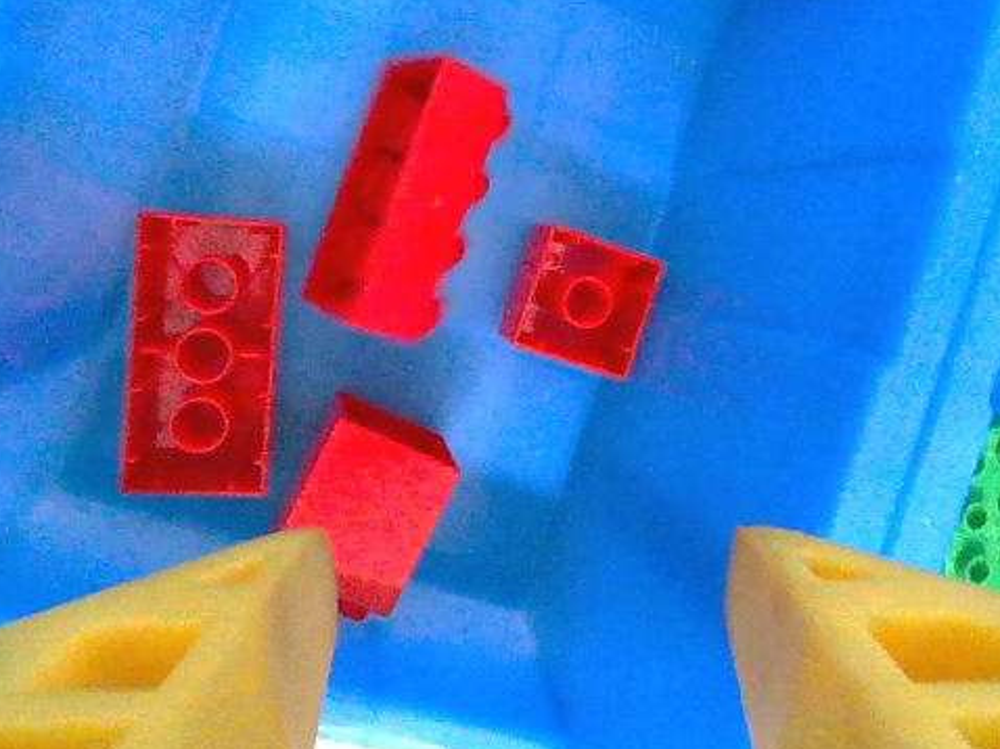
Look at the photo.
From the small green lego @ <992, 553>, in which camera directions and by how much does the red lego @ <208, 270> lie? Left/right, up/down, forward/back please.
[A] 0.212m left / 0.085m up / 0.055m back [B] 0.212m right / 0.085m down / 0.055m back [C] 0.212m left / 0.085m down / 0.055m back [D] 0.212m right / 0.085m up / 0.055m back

[A]

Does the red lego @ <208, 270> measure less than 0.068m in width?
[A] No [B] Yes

[B]

